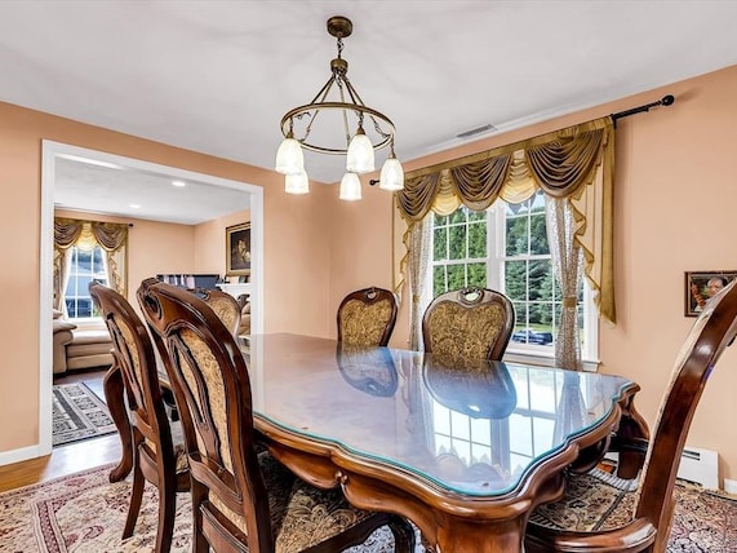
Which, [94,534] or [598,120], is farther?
[598,120]

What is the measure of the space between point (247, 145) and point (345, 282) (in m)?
1.80

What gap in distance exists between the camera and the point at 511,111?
2926 millimetres

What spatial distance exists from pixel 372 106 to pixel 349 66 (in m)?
0.53

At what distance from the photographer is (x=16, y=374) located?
291 cm

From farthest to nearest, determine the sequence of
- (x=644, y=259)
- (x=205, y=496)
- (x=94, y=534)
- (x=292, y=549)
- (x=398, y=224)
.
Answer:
1. (x=398, y=224)
2. (x=644, y=259)
3. (x=94, y=534)
4. (x=205, y=496)
5. (x=292, y=549)

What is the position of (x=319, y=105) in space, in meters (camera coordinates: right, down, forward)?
(-0.19, -0.69, 1.60)

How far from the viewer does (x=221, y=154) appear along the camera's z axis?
12.9 ft

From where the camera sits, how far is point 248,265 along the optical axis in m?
6.91

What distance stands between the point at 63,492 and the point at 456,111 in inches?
139

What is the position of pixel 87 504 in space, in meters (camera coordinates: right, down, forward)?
(-1.53, 1.24, 2.22)

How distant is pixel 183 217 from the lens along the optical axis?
7574mm

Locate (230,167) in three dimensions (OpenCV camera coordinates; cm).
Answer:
(-140, -112, 410)

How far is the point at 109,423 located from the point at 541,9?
4.37 meters

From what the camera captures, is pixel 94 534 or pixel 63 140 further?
pixel 63 140

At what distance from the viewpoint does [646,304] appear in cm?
249

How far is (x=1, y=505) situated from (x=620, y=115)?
14.4 ft

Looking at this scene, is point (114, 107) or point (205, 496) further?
point (114, 107)

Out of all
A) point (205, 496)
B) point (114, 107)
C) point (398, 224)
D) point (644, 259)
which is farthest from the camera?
point (398, 224)

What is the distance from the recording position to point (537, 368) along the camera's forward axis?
179cm

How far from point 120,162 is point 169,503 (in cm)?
296

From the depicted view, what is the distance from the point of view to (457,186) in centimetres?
344

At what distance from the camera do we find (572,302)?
2706 millimetres
